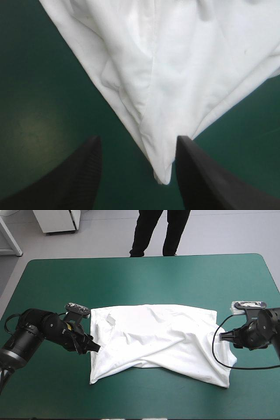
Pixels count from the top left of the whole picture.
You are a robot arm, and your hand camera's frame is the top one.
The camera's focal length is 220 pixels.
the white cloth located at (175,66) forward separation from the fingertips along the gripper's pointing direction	6 inches
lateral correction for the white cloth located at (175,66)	Right
